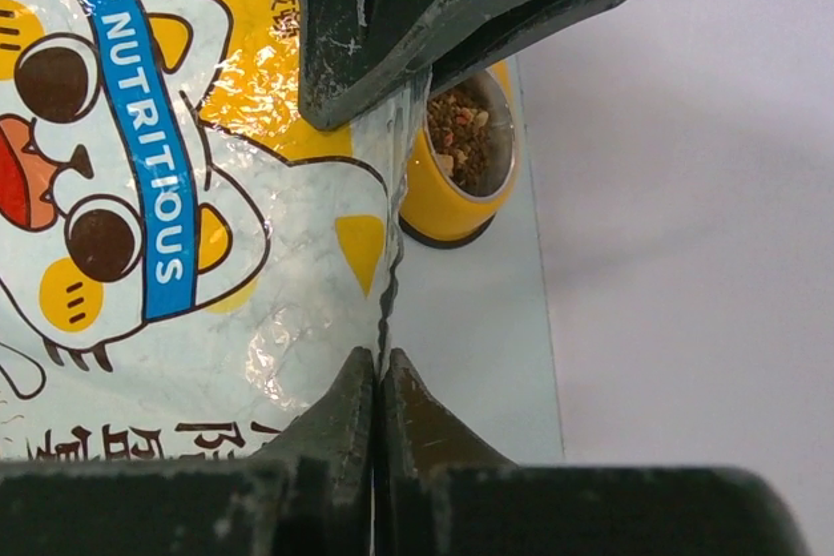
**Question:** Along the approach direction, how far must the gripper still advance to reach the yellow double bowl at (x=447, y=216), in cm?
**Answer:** 30.0 cm

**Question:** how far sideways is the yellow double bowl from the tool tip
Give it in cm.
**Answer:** 6.2 cm to the right

